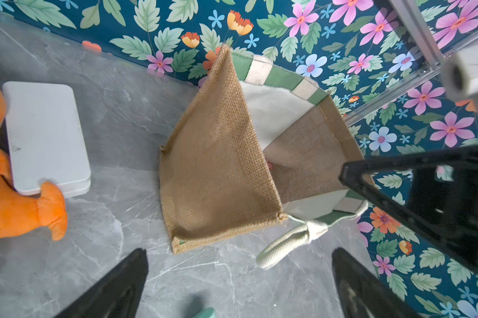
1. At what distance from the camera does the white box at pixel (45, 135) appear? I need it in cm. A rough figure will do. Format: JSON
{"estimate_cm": 23}
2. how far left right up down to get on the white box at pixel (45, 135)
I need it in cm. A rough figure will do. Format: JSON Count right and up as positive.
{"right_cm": -24, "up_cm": 0}
